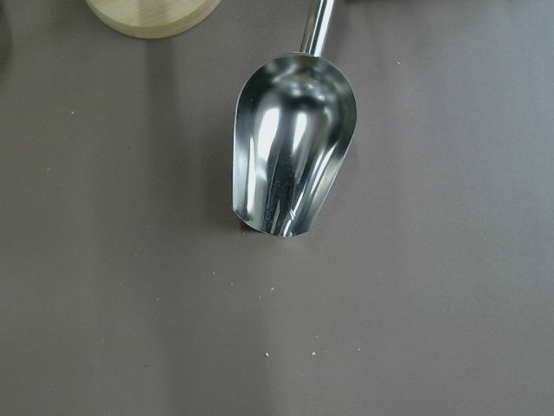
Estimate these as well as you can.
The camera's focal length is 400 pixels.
Relative to the camera, pixel 457,15 sits at a depth of 36 centimetres.
Looking through the camera, pixel 61,350 is about 36 centimetres away.
The metal scoop at pixel 293,152 lies at roughly 33 centimetres from the camera.
Pixel 185,367 lies at roughly 35 centimetres from the camera.
The metal scoop at pixel 293,152 and pixel 185,367 are 21 centimetres apart.
